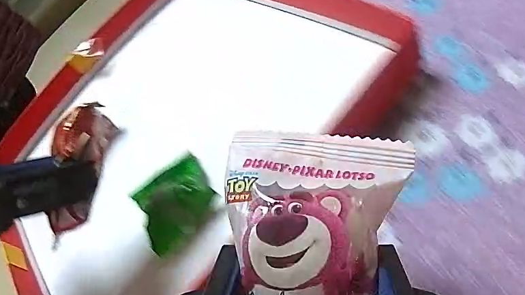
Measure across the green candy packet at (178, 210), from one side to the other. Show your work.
Physical size ≈ 3.6 cm
Edge pixels: (154, 176), (195, 232)
Size in the image = √((195 − 154)² + (232 − 176)²) = 69 px
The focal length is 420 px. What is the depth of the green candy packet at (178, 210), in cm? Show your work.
Depth = focal length × physical size / size in the image = 420 × 3.6 / 69 = 21.9 cm
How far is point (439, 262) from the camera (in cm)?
17.3
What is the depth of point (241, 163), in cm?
11.8
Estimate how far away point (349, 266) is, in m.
0.104
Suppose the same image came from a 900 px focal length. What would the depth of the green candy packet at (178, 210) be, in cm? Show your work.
Depth = focal length × physical size / size in the image = 900 × 3.6 / 69 = 47.0 cm
